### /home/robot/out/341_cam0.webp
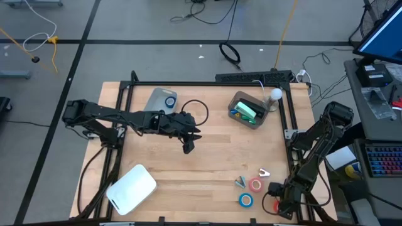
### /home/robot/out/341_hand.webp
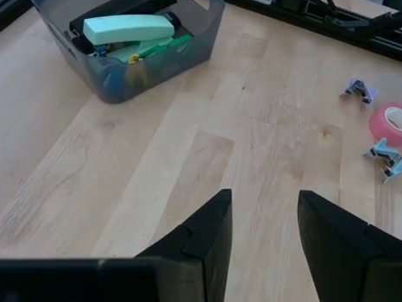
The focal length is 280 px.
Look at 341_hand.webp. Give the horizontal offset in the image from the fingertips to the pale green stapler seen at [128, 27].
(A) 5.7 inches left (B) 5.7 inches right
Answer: A
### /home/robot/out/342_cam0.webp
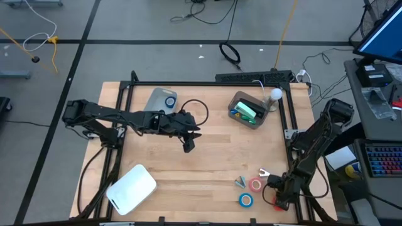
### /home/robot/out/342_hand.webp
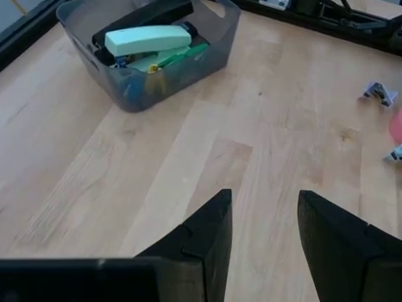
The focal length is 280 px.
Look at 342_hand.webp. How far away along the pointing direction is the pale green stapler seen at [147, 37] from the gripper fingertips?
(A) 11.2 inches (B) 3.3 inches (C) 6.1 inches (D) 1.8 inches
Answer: A
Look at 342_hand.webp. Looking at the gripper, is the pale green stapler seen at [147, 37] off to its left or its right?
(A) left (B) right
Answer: A
